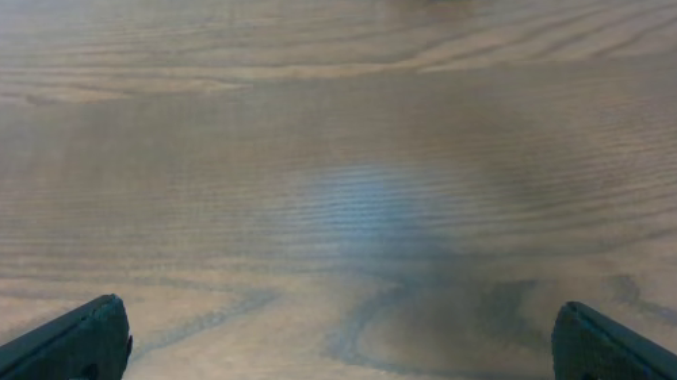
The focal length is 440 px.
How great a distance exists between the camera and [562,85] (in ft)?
1.129

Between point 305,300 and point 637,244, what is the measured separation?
0.212 m

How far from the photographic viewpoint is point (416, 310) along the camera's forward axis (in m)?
0.270

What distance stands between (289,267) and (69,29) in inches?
13.89

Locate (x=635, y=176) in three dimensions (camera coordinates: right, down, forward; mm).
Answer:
(204, -9, 300)

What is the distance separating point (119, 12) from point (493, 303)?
440 mm

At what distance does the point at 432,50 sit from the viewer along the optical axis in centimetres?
37.5

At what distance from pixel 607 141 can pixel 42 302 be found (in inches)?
16.05

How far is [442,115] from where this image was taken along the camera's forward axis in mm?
340

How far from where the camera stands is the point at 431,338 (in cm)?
26.1

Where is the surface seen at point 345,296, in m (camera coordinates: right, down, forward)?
(0.005, 0.066, 0.277)

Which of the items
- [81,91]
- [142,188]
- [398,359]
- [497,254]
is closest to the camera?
[398,359]

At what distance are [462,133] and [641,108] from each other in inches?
5.35

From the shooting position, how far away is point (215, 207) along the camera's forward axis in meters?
0.316

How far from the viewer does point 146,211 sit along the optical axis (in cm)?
31.9

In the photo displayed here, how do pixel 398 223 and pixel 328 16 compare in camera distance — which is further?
pixel 328 16

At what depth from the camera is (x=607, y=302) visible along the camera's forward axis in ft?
0.860

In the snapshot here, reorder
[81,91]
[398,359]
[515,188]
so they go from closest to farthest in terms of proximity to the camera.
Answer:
[398,359] → [515,188] → [81,91]

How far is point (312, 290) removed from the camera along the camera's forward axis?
28.1cm

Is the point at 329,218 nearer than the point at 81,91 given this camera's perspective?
Yes

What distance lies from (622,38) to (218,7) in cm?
37.0

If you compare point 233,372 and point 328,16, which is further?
point 328,16

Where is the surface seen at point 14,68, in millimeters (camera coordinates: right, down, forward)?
(-312, -117, 412)
